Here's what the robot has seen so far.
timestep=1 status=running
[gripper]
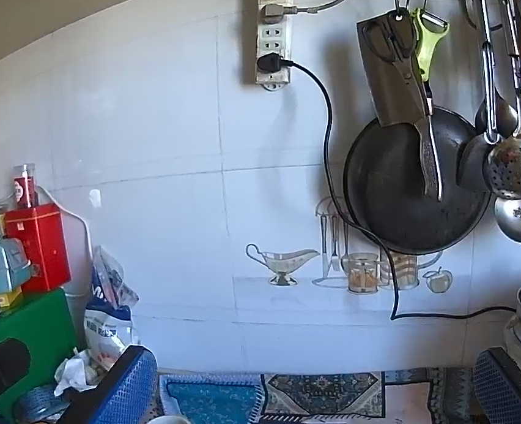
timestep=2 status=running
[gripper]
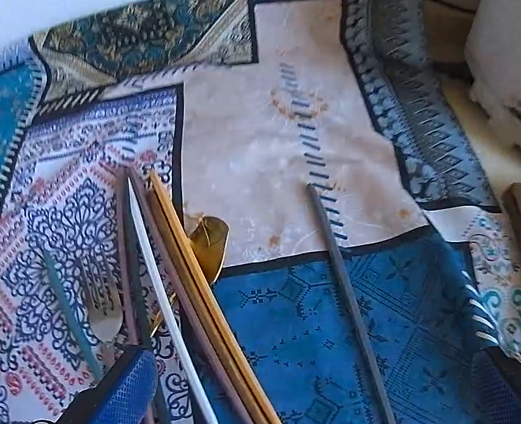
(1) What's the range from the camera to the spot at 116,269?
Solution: 24.3 centimetres
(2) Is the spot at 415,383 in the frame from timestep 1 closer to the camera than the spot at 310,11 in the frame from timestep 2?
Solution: No
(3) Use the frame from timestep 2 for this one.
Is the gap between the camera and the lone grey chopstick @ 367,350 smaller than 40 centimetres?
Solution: Yes
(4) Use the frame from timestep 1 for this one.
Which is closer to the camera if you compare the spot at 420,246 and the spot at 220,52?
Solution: The spot at 420,246
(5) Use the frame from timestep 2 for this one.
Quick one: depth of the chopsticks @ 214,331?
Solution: 20.9 centimetres
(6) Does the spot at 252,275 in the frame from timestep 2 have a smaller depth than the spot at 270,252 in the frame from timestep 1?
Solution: Yes
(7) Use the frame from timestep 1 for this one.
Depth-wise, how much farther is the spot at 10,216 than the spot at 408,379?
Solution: 11.1 centimetres
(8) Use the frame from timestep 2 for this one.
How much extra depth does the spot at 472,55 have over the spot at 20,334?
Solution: 8.1 centimetres
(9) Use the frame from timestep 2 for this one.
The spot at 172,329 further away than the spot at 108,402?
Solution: Yes
